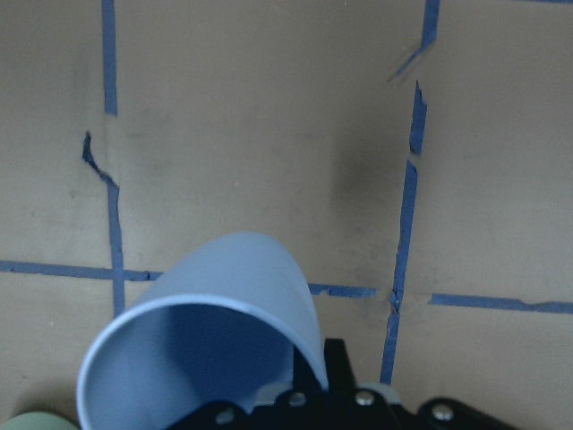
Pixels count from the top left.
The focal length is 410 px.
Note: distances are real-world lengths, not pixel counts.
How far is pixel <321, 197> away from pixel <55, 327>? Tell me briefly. My estimate is 26.3 cm.
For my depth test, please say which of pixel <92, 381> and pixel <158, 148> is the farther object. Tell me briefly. Pixel <158, 148> is deeper.
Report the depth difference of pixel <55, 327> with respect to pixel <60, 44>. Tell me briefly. Pixel <55, 327> is 5.5 cm farther back.
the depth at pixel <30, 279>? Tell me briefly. I'd say 35.7 cm.
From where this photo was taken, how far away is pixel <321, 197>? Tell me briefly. 32.9 cm from the camera.
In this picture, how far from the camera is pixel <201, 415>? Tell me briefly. Depth: 10.4 cm.
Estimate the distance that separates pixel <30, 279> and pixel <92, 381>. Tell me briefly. ~27.9 cm
